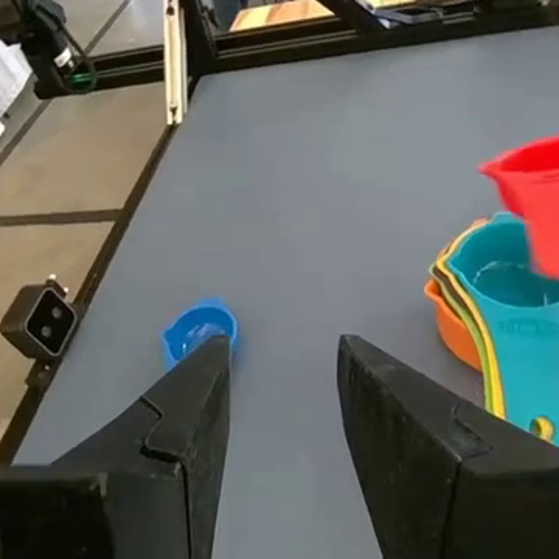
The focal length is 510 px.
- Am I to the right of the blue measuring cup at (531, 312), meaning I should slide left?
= no
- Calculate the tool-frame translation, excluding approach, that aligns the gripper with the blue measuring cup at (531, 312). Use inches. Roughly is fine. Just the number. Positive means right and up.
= [6, -2]
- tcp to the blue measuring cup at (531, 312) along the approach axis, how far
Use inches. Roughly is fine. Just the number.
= 6
